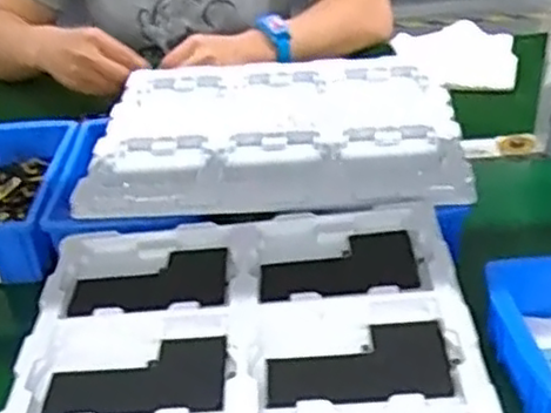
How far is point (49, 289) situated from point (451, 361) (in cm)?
27.8

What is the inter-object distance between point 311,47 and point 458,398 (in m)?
0.654

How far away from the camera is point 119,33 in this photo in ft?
3.843

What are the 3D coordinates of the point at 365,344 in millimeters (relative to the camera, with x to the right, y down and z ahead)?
(55, 84, 473)

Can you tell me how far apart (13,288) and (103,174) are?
0.130m

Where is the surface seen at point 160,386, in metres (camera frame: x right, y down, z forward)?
(-0.068, 0.106, 0.453)

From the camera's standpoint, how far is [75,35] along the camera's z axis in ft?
3.032

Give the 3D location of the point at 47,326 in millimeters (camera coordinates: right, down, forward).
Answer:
(-150, 79, 508)

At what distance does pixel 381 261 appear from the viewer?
547 mm

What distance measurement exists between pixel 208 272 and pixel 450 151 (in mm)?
239

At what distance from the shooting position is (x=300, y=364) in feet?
1.516

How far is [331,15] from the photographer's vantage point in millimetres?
1004

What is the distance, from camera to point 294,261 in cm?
55.5

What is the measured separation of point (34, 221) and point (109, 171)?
0.080 metres

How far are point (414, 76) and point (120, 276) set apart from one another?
38.9 cm

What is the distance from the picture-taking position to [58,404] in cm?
44.9

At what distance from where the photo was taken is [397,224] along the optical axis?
574 mm

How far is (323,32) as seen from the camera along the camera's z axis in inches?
39.58
